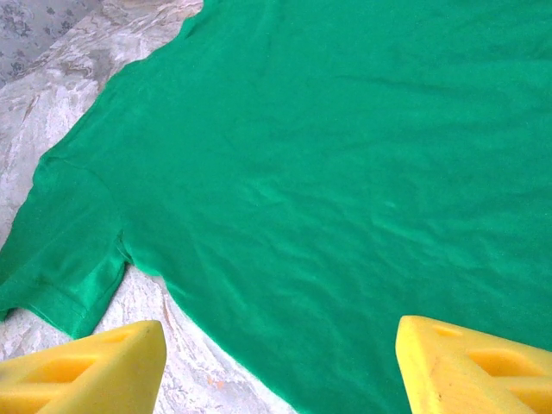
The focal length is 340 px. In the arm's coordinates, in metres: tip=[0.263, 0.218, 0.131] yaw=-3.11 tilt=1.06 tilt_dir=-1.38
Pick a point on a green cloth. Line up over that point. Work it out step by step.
Green cloth: at (326, 168)
Spot straight below the gripper: (338, 382)
Offset right in the picture ≈ 0.009 m, after correcting for the viewing angle (in raw pixels, the point is left of the landing spot)
Offset up in the picture ≈ 0.143 m
Picture right, in the arm's axes = (cos(yaw), sin(yaw)) = (cos(-3.11), sin(-3.11)) = (-1.000, -0.032)
Picture up, in the arm's axes = (-sin(yaw), cos(yaw)) = (0.032, -1.000)
Move = offset right · picture right + offset up · picture up = 0.009 · (-1.000, -0.032) + 0.143 · (0.032, -1.000) = (-0.004, -0.143) m
Goal = tip + move = (0.263, 0.218) + (-0.004, -0.143) = (0.259, 0.075) m
Distance to move = √((-0.004)² + (-0.143)²) = 0.143 m
Already lined up (within 0.02 m)? 0.143 ≥ 0.02, so no
